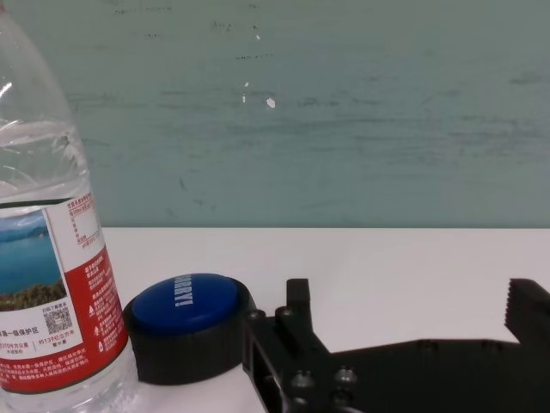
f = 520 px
Answer this for the image: the spot at pixel (443,245) closer to the camera than the spot at pixel (471,326)? Return a boolean.
false
Of the spot at pixel (97,186) and the spot at pixel (435,177), which has the smaller depth?
Of the spot at pixel (97,186) and the spot at pixel (435,177), the shallower in depth is the spot at pixel (435,177).
I'd like the distance from the camera to the spot at pixel (143,260).
From where the picture was taken, the spot at pixel (143,260) is about 0.477 metres away.
Tell me the distance from the viewpoint to the spot at pixel (524,221).
The depth at the spot at pixel (524,221) is 0.457 metres.
What's the 3D distance the spot at pixel (524,221) to the spot at pixel (471,326)?
The actual distance between the spot at pixel (524,221) and the spot at pixel (471,326) is close to 0.176 metres.
What's the distance from my viewpoint to the spot at pixel (107,63)?
The depth of the spot at pixel (107,63) is 0.513 metres.
